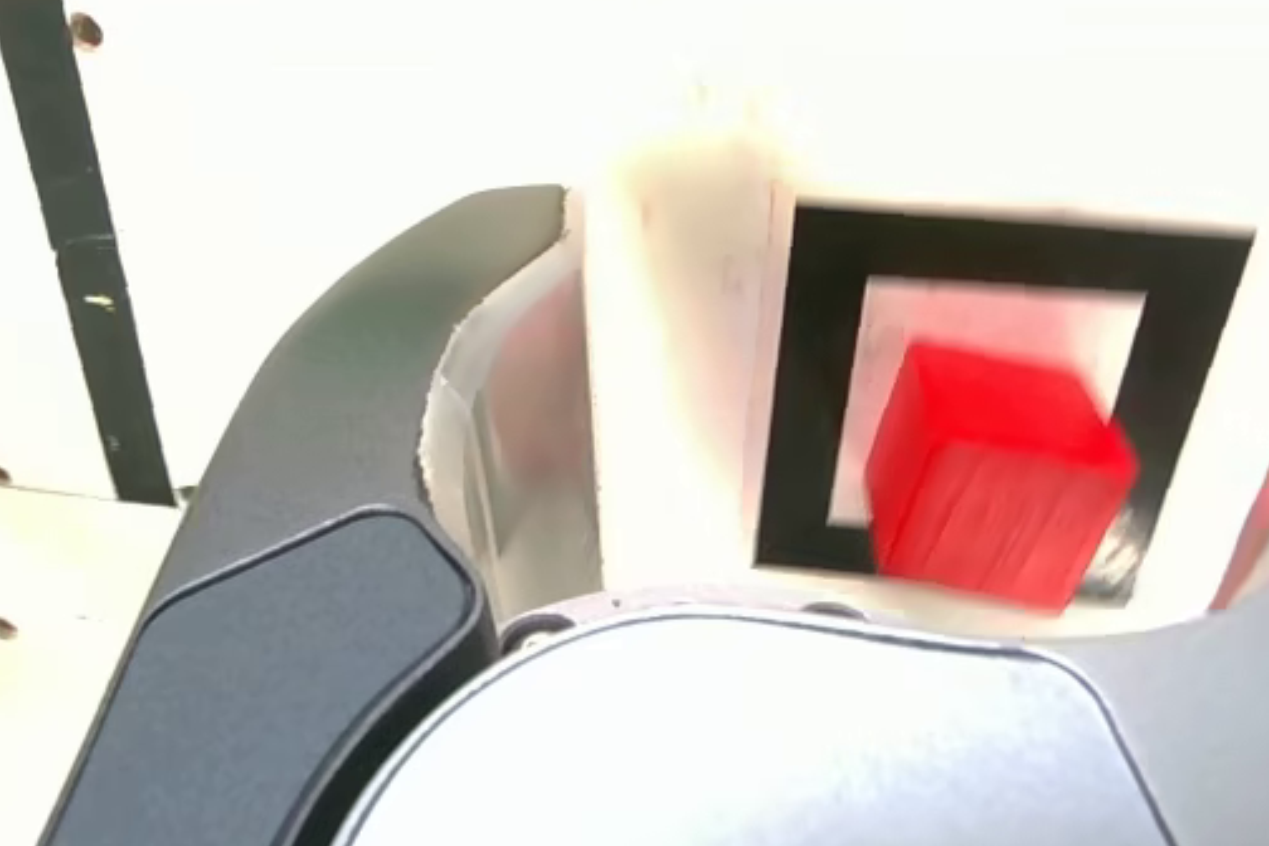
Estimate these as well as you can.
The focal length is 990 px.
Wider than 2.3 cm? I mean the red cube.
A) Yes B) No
A

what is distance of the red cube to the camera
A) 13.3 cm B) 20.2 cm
B

